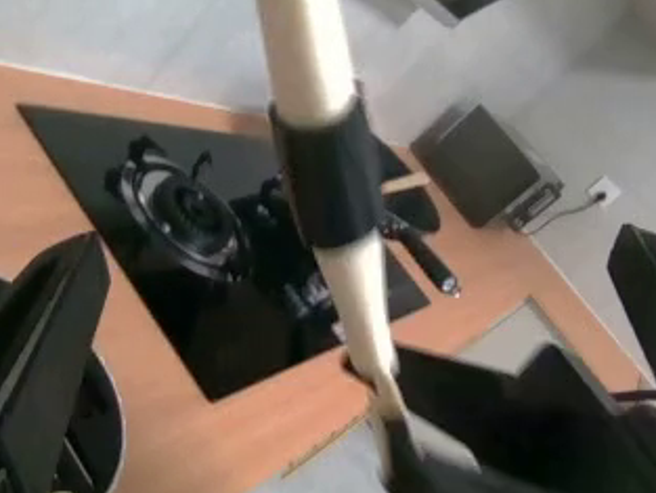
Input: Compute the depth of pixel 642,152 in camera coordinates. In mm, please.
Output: About 2263 millimeters
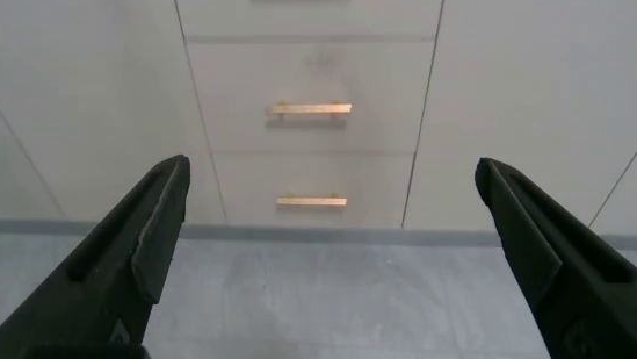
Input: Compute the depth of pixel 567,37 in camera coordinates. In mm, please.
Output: About 569 millimeters
